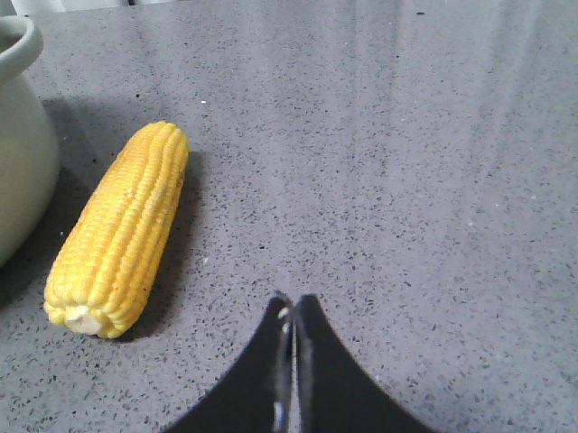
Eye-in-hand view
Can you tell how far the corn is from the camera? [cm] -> 21.7
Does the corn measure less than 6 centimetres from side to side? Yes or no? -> Yes.
